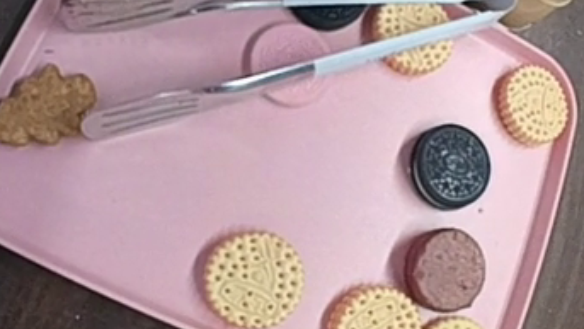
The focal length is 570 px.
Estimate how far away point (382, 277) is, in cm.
28.4
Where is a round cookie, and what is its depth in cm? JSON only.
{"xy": [254, 271], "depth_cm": 26.4}
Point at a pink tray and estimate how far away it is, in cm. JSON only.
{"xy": [121, 215], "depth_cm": 26.9}
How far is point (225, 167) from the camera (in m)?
0.28
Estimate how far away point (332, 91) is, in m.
0.30
